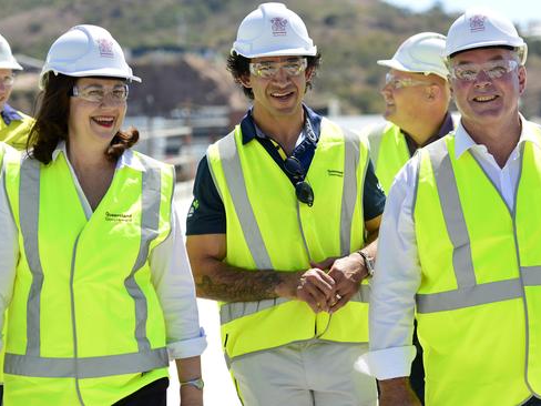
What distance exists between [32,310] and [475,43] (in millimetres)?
1751

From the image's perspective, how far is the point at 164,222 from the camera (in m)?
4.27

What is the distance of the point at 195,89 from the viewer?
74709 millimetres

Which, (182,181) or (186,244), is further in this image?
(182,181)

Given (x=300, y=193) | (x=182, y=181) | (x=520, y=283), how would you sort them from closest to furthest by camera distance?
(x=520, y=283) → (x=300, y=193) → (x=182, y=181)

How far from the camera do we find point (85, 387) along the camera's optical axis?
4053 mm

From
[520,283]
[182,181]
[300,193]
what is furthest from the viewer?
[182,181]

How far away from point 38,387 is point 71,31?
4.11 feet

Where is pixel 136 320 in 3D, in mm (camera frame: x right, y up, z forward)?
(-452, -396, 4142)

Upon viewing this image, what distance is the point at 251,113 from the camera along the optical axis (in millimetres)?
5102

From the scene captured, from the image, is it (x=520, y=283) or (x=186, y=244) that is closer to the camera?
(x=520, y=283)

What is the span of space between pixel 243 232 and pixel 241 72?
73cm

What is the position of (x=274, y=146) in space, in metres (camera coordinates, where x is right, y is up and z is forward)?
(0.02, 0.23, 4.95)

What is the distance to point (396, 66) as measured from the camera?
20.5 feet

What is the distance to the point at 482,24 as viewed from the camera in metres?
4.19

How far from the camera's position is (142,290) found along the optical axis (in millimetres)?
4189

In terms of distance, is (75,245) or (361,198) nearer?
(75,245)

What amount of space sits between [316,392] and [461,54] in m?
1.49

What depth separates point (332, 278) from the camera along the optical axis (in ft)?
15.2

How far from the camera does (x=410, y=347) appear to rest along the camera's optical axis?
4098mm

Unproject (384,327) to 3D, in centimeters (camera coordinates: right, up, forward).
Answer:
(38, -42, 408)

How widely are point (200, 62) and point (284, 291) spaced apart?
73.3 meters

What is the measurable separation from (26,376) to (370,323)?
1168 mm
